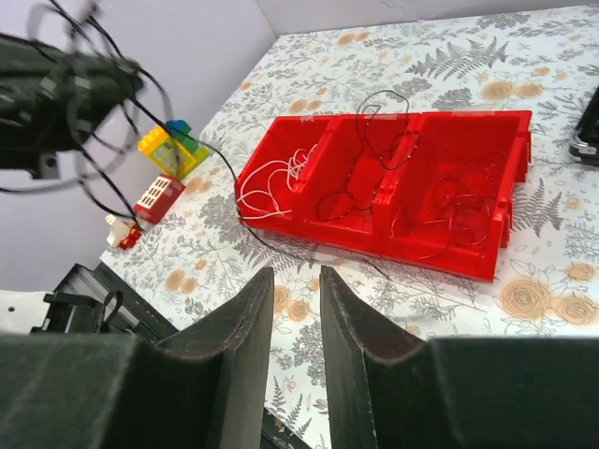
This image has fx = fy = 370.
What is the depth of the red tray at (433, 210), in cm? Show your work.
True size ~ 18.1 cm
Edge pixels: (364, 253), (397, 114)
Size in the image = sqrt((397 - 364)**2 + (253 - 114)**2) = 143 px
Depth = focal length * true size / size in the image = 370 * 18.1 / 143 = 46.8 cm
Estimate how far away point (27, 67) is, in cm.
16.4
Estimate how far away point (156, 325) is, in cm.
57.9
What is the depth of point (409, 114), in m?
0.457
